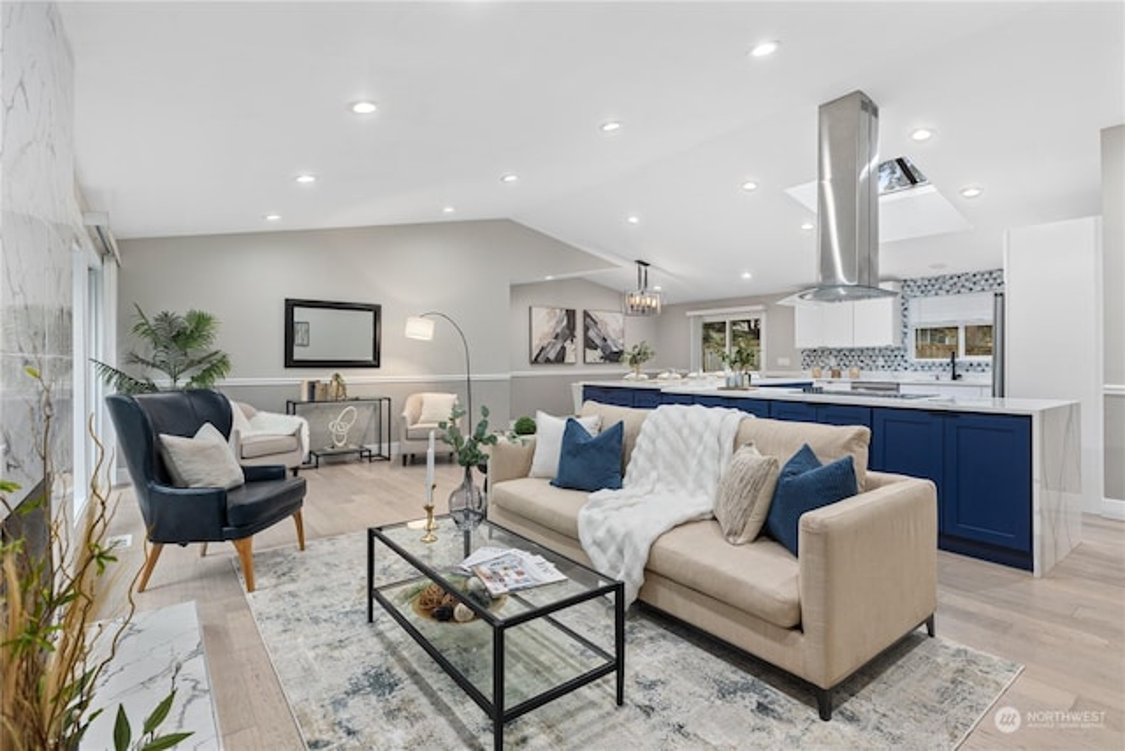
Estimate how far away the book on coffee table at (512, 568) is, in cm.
213.1
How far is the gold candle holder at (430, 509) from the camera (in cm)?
257.0
